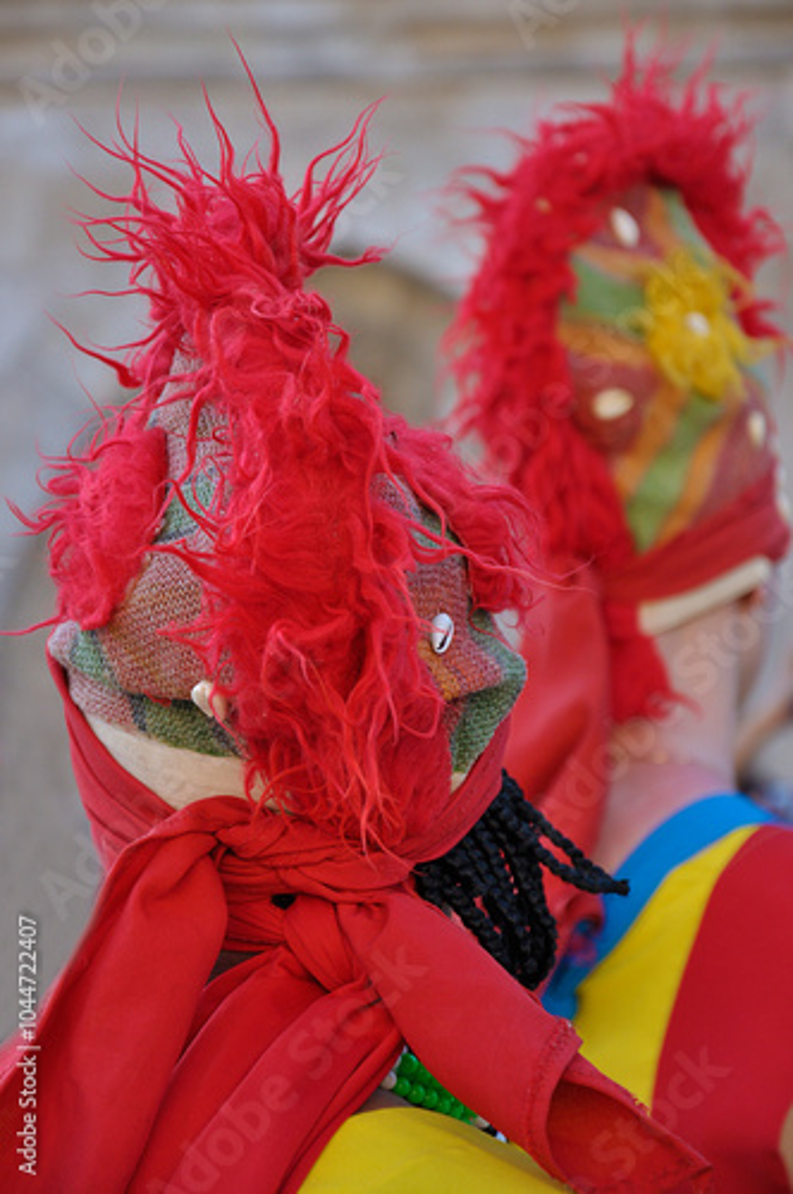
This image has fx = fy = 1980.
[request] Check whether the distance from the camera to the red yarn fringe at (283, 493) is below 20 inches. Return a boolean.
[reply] False
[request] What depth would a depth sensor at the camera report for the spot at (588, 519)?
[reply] It's 47.8 inches away.
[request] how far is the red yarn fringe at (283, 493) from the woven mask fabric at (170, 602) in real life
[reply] Best guess: 2.8 inches.
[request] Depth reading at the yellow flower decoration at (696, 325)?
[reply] 48.3 inches or so.
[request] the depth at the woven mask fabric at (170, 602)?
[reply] 33.5 inches, roughly.
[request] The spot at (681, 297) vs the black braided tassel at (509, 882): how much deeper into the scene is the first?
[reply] Close to 11.9 inches.
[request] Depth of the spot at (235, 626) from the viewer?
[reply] 32.4 inches or so.
